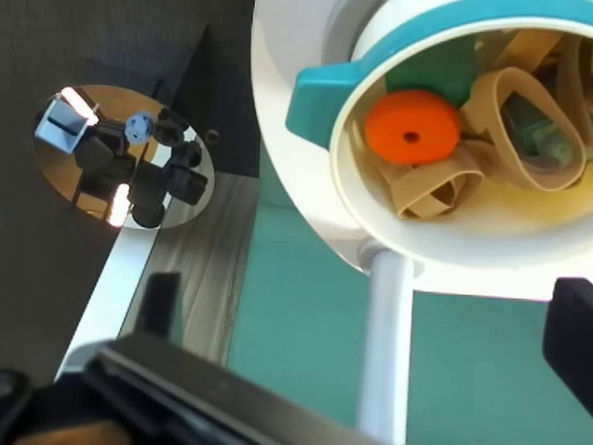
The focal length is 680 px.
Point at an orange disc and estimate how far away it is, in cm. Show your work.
Location: (413, 127)
Edge pixels: (362, 128), (460, 128)
Size in the image = 460 - 362 = 98 px
Real size ≈ 3.7 cm
Distance = focal length × real size / size in the image = 680 × 3.7 / 98 = 25.7 cm
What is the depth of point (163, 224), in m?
1.741
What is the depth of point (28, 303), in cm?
274.2
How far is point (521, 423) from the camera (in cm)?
118.4
